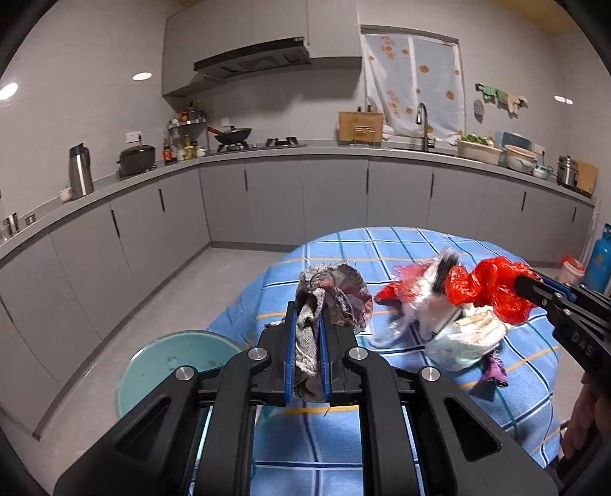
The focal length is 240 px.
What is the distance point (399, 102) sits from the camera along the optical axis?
1630 mm

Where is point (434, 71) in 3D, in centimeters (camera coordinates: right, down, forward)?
(115.1, -160.3, 140.6)

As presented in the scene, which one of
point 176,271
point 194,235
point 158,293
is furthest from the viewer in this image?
point 194,235

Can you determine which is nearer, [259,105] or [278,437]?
[278,437]

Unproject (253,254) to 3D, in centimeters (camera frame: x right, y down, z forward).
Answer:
(-41.0, 3.0, 182.6)

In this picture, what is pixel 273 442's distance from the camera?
7.19 inches

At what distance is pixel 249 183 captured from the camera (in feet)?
5.241

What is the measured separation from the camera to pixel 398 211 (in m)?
1.469

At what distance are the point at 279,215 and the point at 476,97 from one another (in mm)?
2070

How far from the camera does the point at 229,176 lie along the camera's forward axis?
5.262 feet

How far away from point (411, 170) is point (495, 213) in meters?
0.743

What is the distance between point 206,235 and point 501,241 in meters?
2.381

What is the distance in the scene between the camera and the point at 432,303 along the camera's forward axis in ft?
0.863

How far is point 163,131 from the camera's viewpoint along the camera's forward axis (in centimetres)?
172.4

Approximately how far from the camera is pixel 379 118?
1590 millimetres

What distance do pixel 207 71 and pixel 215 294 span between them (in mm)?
1773

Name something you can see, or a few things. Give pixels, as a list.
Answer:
- crumpled patterned rag (332, 293)

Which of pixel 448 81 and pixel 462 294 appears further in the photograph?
pixel 448 81
